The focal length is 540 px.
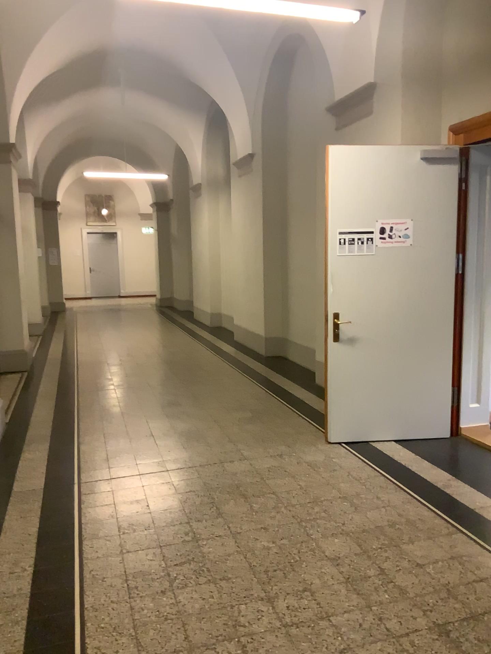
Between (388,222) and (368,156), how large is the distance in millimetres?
532

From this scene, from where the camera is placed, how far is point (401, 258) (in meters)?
4.29

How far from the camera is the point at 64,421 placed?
4.97m

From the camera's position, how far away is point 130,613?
238 cm

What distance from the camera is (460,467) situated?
3.83m

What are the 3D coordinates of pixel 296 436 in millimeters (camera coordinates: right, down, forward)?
(441, 989, 4582)

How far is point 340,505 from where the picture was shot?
331 cm

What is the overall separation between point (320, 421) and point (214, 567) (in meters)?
2.36

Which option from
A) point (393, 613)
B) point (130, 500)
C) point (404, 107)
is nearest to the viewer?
point (393, 613)

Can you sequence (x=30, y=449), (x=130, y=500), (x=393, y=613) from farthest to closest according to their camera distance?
(x=30, y=449) > (x=130, y=500) > (x=393, y=613)

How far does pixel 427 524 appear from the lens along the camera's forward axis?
3.07 m

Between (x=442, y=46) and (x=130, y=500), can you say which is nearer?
(x=130, y=500)

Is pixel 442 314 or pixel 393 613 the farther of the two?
pixel 442 314

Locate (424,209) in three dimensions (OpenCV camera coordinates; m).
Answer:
(1.41, -0.87, 4.26)

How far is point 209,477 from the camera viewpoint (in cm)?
377

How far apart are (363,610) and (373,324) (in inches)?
93.9

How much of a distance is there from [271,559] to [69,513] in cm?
130

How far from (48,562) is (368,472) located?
7.01 ft

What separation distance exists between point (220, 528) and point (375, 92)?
3.89 m

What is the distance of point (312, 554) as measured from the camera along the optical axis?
2797mm

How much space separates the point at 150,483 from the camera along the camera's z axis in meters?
3.69

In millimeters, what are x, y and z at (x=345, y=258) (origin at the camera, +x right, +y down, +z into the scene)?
(790, -485, 4254)

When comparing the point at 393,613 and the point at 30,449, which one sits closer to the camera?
the point at 393,613
